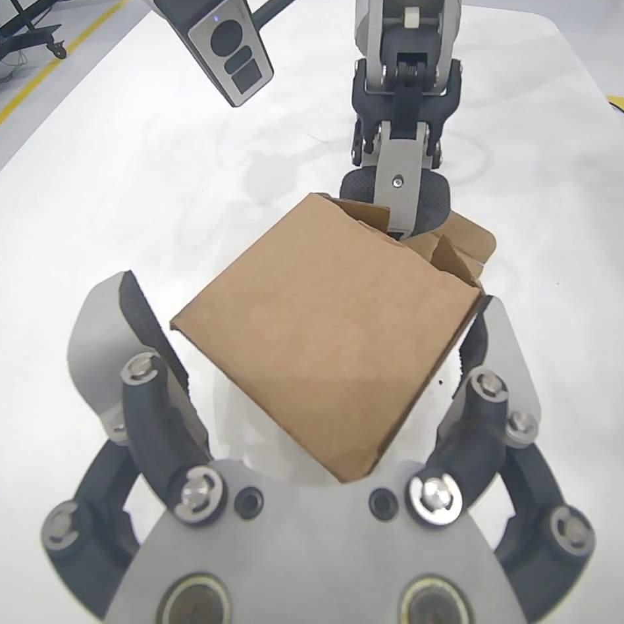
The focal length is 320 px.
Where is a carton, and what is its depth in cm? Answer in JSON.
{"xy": [326, 338], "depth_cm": 10.6}
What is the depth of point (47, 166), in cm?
27.7
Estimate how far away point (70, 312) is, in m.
0.202
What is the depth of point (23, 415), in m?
0.169
